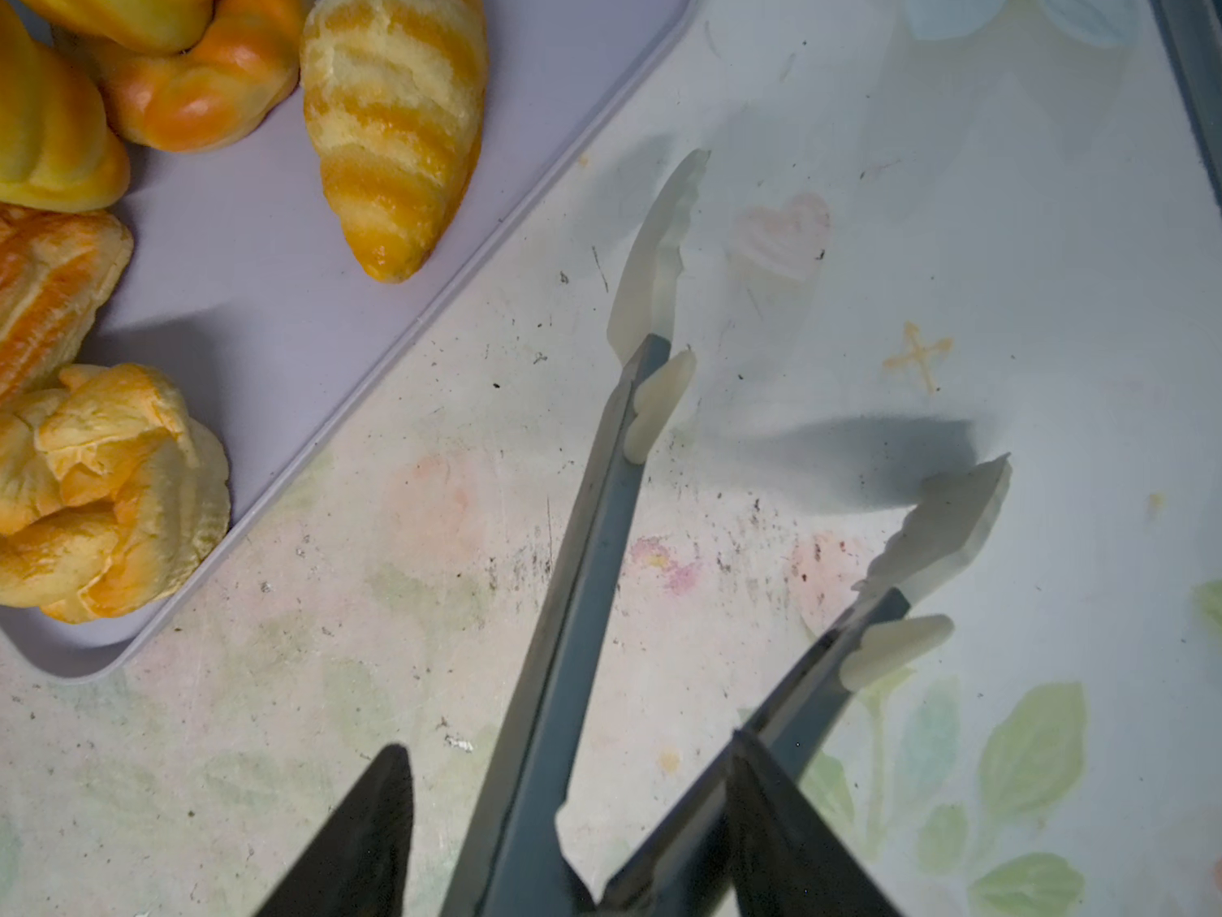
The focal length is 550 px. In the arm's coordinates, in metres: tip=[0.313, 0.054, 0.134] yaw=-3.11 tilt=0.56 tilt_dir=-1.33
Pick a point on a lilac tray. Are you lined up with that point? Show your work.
Lilac tray: at (245, 305)
Spot straight below the gripper: (553, 767)
Error right in the image ≈ -0.145 m
Error up in the image ≈ 0.120 m
Image right, in the arm's axes = (cos(yaw), sin(yaw)) = (cos(-3.11), sin(-3.11)) = (-1.000, -0.032)
Image up, in the arm's axes = (-sin(yaw), cos(yaw)) = (0.032, -1.000)
Move = error right · image right + error up · image up = -0.145 · (-1.000, -0.032) + 0.120 · (0.032, -1.000) = (0.149, -0.115) m
New position = tip + move = (0.313, 0.054) + (0.149, -0.115) = (0.462, -0.061) m
Distance to move = √(0.149² + (-0.115)²) = 0.188 m
Lined up (within 0.02 m)? 0.188 ≥ 0.02, so no
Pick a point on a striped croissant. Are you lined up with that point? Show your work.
Striped croissant: at (396, 25)
Spot straight below the gripper: (553, 767)
Error right in the image ≈ -0.061 m
Error up in the image ≈ 0.190 m
Image right, in the arm's axes = (cos(yaw), sin(yaw)) = (cos(-3.11), sin(-3.11)) = (-1.000, -0.032)
Image up, in the arm's axes = (-sin(yaw), cos(yaw)) = (0.032, -1.000)
Move = error right · image right + error up · image up = -0.061 · (-1.000, -0.032) + 0.190 · (0.032, -1.000) = (0.067, -0.188) m
New position = tip + move = (0.313, 0.054) + (0.067, -0.188) = (0.380, -0.134) m
Distance to move = √(0.067² + (-0.188)²) = 0.200 m
Lined up (within 0.02 m)? 0.200 ≥ 0.02, so no
